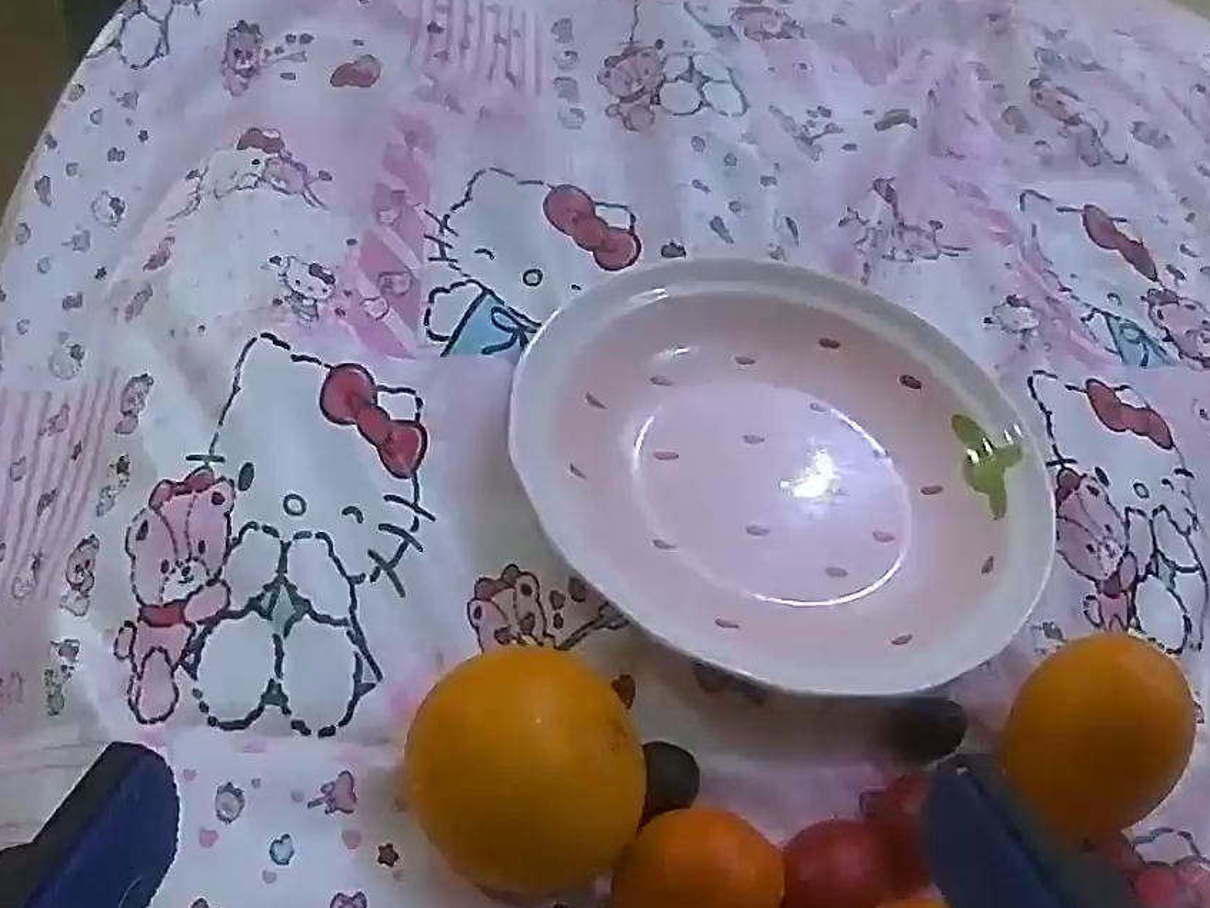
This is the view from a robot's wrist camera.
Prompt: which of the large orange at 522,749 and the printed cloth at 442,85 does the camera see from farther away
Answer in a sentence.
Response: The printed cloth is more distant.

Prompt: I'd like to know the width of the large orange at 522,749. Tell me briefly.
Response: Somewhere near 2.2 inches.

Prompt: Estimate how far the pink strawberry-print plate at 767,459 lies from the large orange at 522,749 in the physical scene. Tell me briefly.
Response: Somewhere around 6.7 inches.

